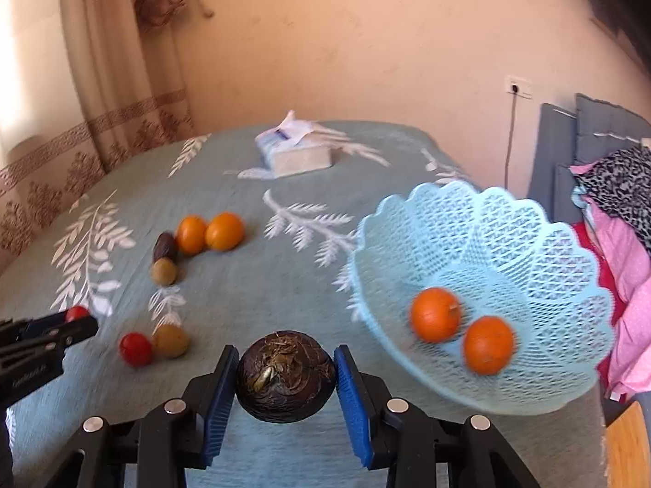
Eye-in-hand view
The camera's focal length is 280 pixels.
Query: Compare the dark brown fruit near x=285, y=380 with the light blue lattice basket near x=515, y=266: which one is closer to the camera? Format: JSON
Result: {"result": "dark brown fruit"}
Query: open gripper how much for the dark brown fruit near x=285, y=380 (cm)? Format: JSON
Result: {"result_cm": 3.9}
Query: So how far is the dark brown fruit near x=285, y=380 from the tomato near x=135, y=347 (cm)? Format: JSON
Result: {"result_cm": 14.8}
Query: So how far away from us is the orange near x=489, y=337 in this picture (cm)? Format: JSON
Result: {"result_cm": 14.0}
